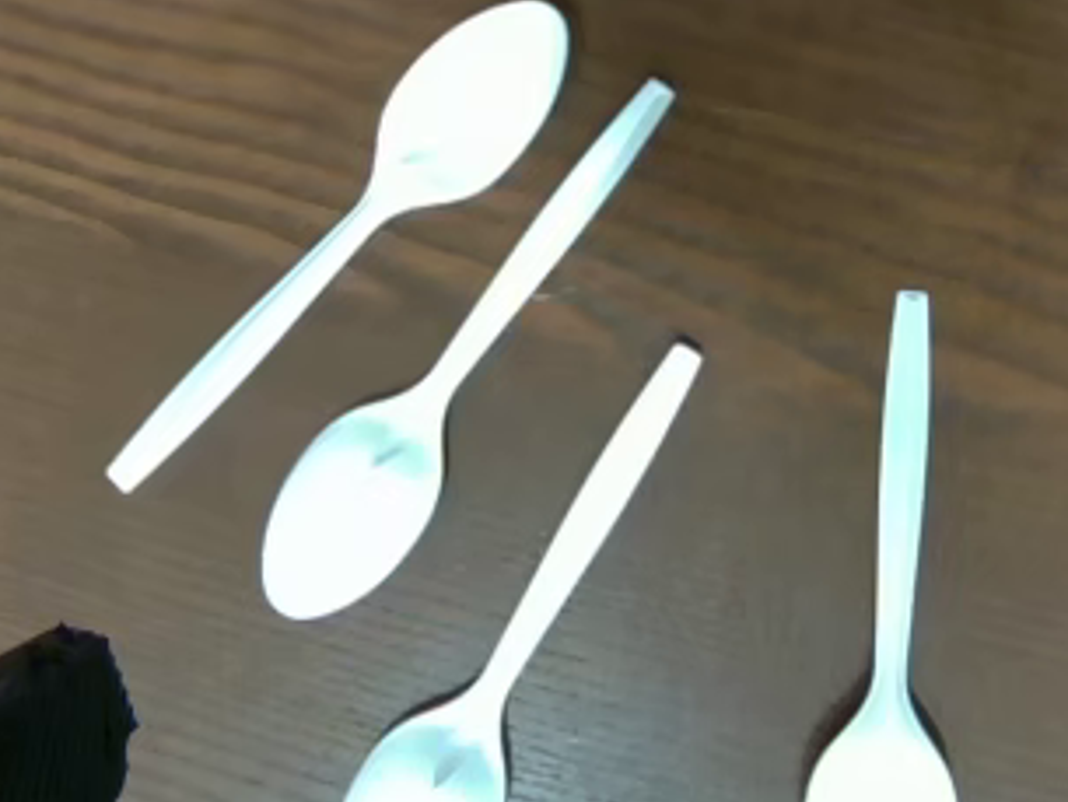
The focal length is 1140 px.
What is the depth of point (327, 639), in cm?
29.2
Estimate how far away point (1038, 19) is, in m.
0.305
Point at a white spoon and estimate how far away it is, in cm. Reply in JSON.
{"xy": [358, 499], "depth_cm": 29.4}
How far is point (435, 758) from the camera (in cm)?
28.6
